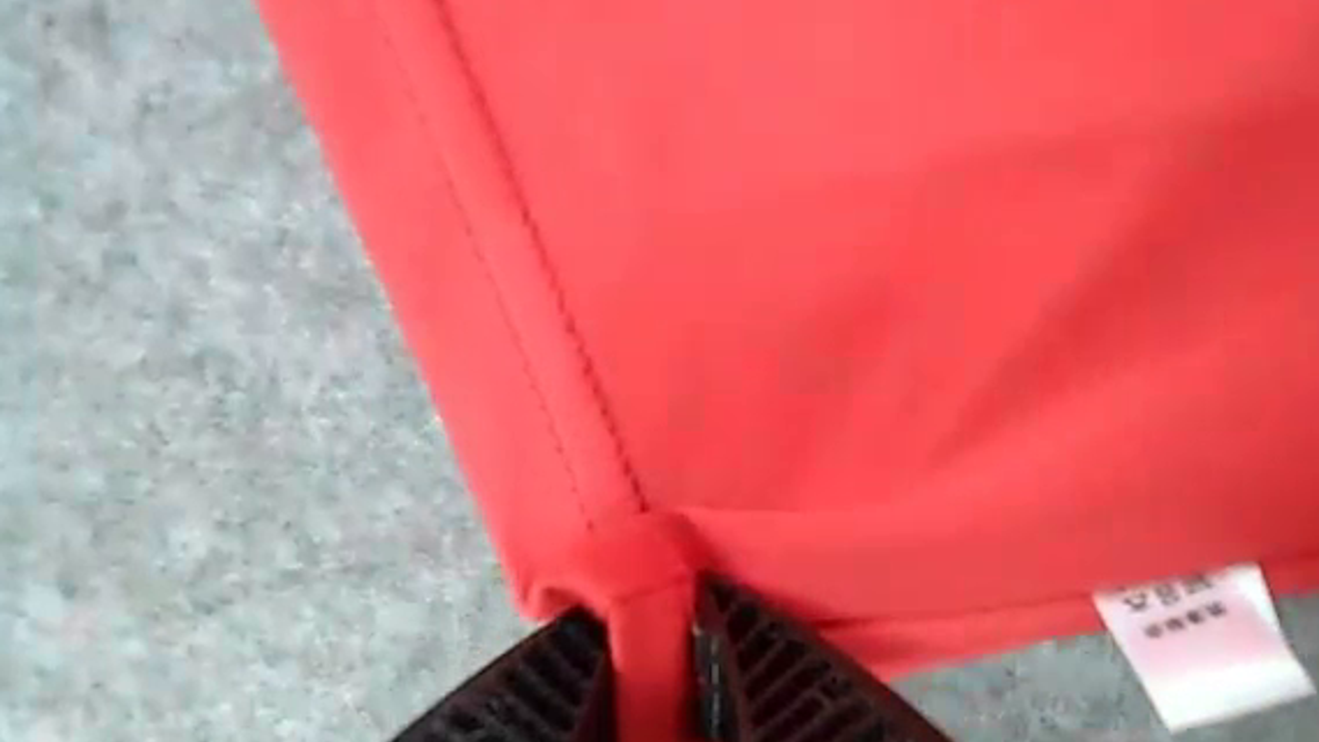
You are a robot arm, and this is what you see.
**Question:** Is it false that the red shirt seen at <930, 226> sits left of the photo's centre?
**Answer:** yes

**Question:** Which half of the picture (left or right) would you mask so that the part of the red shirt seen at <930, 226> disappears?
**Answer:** right

